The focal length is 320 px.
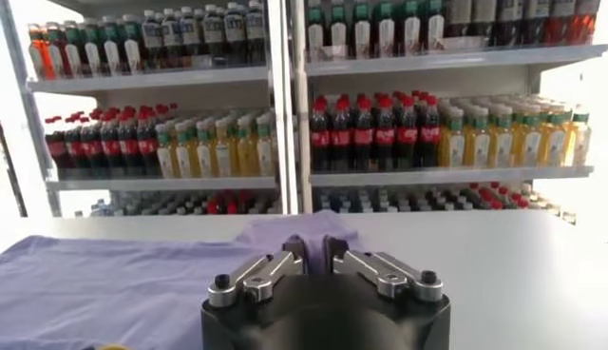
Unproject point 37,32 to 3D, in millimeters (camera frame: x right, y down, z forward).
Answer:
(-931, -504, 1080)

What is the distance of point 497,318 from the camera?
0.962ft

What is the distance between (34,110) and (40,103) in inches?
2.05

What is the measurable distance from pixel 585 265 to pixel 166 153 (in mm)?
1115

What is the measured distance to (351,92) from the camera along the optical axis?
130.3 centimetres

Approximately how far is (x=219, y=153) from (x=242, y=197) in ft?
0.758

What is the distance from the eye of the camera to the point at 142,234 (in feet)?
1.660

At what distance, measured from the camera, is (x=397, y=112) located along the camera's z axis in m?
1.010

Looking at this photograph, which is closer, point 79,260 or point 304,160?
point 79,260

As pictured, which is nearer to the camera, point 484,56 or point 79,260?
point 79,260

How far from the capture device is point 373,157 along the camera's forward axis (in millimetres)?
1046

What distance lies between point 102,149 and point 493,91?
1.522 metres

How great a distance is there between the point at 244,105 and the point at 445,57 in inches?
31.77

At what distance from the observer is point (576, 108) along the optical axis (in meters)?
0.936

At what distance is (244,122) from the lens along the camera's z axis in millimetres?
1065

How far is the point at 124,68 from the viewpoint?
1.088 m

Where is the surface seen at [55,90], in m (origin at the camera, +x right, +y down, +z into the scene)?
(-0.905, -0.317, 1.121)

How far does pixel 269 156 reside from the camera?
3.485 ft

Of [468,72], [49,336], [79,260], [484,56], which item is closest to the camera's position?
[49,336]

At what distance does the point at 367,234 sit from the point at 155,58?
98.7 cm

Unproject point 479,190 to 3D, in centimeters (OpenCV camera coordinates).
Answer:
(62.6, 4.2, 114.3)

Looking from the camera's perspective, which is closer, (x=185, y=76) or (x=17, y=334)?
(x=17, y=334)

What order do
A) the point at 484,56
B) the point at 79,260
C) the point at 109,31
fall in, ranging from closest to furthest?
1. the point at 79,260
2. the point at 484,56
3. the point at 109,31
